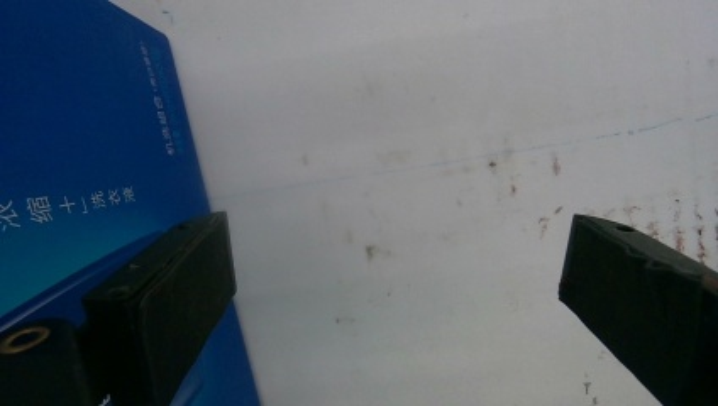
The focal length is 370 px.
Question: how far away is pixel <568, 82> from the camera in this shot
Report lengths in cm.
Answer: about 17.8 centimeters

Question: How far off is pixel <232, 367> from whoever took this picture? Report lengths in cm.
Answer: about 18.5 centimeters

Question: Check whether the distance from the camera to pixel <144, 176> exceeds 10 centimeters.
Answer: yes

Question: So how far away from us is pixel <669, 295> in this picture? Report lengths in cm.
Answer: about 6.4 centimeters

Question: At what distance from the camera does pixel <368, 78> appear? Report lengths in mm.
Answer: about 180 millimeters

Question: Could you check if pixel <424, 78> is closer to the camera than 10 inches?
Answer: yes

